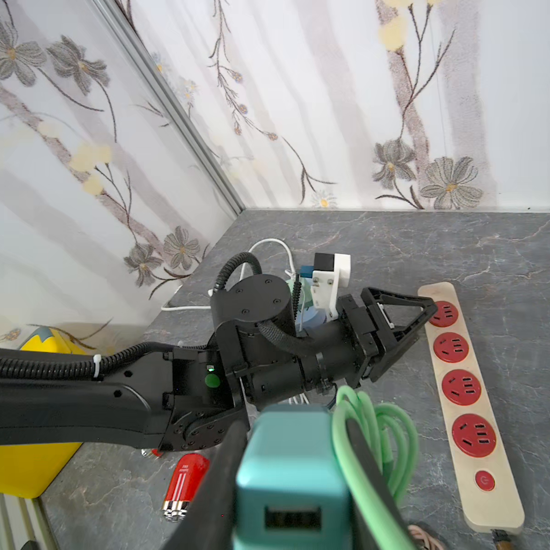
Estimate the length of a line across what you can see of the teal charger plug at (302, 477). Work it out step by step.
Real size ≈ 2.4 cm
Edges: (236, 477), (343, 477)
Size in the image = 343 - 236 = 107 px
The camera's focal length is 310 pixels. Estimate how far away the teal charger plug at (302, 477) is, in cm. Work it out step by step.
Depth = focal length × real size / size in the image = 310 × 2.4 / 107 = 7.0 cm
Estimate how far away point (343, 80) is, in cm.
52.2
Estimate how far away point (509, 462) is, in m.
0.297
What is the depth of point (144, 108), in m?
0.743
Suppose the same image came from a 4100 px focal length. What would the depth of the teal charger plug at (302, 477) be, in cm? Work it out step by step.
Depth = focal length × real size / size in the image = 4100 × 2.4 / 107 = 92.0 cm
